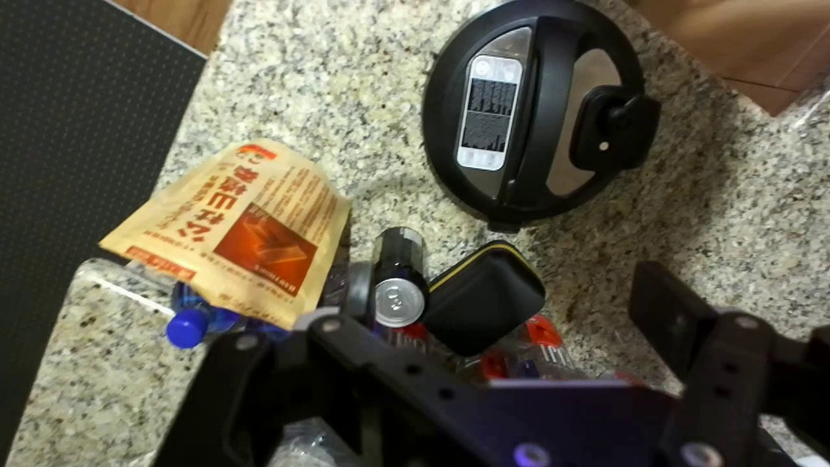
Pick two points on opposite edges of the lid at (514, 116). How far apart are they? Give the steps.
Actual span: about 22.0 cm
Opposite edges: (427, 158), (638, 58)
Apparent span = sqrt((638 - 427)^2 + (158 - 58)^2) = 233 px
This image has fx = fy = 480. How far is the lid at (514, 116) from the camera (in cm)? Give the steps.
Distance from the camera = focal length * actual span / apparent span = 480 * 22.0 / 233 = 45.3 cm
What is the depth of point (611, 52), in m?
0.439
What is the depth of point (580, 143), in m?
0.455
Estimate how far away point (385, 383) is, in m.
0.088
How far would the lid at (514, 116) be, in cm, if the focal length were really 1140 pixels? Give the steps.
Distance from the camera = focal length * actual span / apparent span = 1140 * 22.0 / 233 = 107.6 cm
